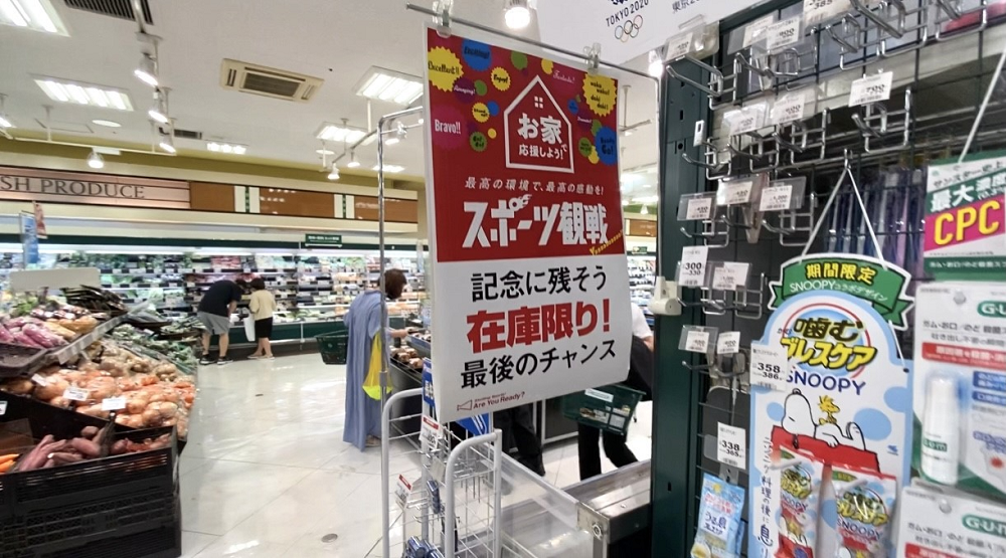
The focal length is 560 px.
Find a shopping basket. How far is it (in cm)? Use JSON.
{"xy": [604, 407], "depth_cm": 264.0}
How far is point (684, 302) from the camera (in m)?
1.48
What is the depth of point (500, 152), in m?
1.38
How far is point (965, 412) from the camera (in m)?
0.97
